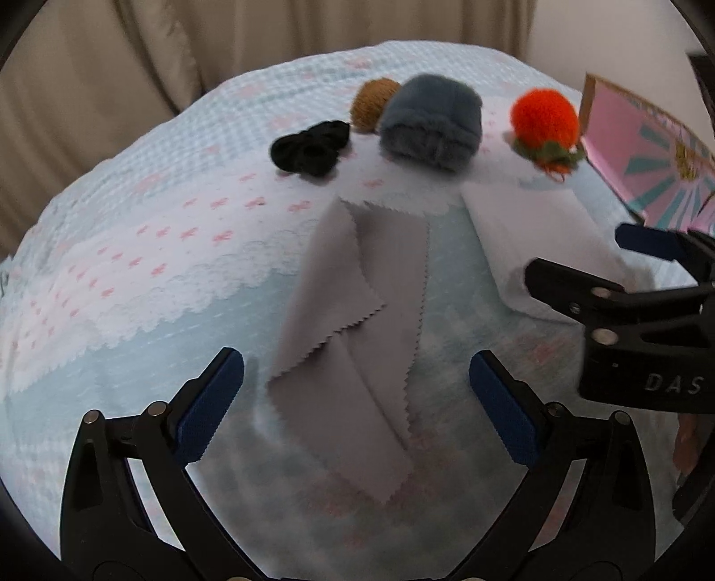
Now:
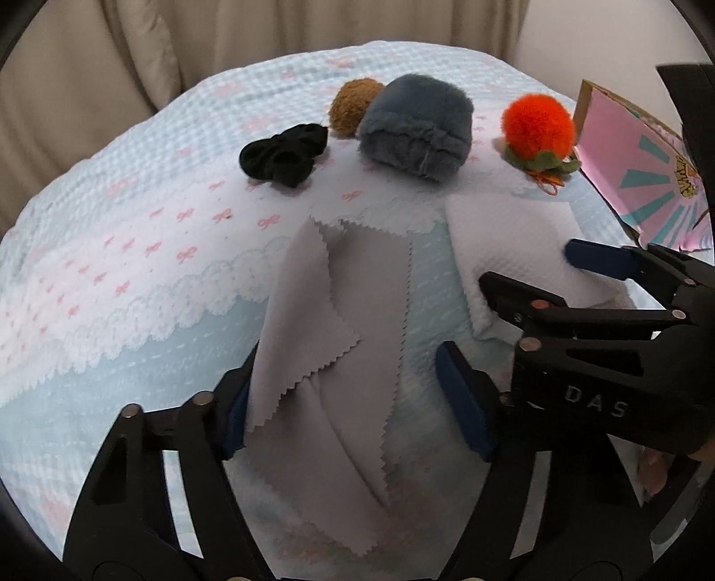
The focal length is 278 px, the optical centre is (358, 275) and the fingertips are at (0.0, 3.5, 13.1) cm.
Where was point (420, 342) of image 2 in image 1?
[438, 307]
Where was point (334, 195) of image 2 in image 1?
[358, 183]
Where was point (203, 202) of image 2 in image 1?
[235, 192]
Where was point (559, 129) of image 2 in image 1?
[564, 121]
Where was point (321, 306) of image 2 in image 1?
[349, 272]
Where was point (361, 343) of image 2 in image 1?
[385, 307]
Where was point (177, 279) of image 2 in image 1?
[215, 259]
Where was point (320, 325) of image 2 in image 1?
[348, 289]
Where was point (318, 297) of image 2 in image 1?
[347, 264]
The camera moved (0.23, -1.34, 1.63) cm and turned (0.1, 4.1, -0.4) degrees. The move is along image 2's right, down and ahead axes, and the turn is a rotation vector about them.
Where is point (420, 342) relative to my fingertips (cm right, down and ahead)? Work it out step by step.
Match in image 1: (438, 307)
Lens distortion: small
With the camera's turn undone = (438, 307) rotated by (-0.1, -4.1, 0.4) degrees = (417, 307)
Disparity in y = 307 − 342 = -35 px
Pixels from centre = 307 − 275 = 32 px
Depth = (focal length × move down − pixels from centre × move ahead) / disparity = (278 × (-1.34) − 32 × 1.63) / (-35) = (-372.52 − 52.16) / (-35) = -424.68 / (-35) = 12.1 cm
Right of the camera = (x − centre x) × depth / focal length = (420 − 358) × 12.1 / 278 = 2.7 cm
Down from the camera = (y − centre y) × depth / focal length = (342 − 275) × 12.1 / 278 = 2.9 cm
Offset = (right, down, depth) − fingertips = (2.7, 2.9, 12.1) − (0.0, 3.5, 13.1) = (2.7, -0.6, -1.0) cm
Between the fingers? maybe
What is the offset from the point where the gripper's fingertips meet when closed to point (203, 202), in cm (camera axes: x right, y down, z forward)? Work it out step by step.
Match in image 1: (235, 192)
Lens distortion: significant, but it mostly cancels in the depth
With the camera's turn undone = (235, 192) rotated by (-0.1, -4.1, 0.4) degrees = (211, 189)
Disparity in y = 189 − 202 = -13 px
Pixels from centre = 189 − 275 = -86 px
Depth = (focal length × move down − pixels from centre × move ahead) / disparity = (278 × (-1.34) − (-86) × 1.63) / (-13) = (-372.52 − (-140.18)) / (-13) = -232.34 / (-13) = 17.9 cm
Right of the camera ≈ -11.6 cm
Down from the camera ≈ -5.4 cm
Offset = (right, down, depth) − fingertips = (-11.6, -5.4, 17.9) − (0.0, 3.5, 13.1) = (-11.6, -8.9, 4.8) cm
Between the fingers? no
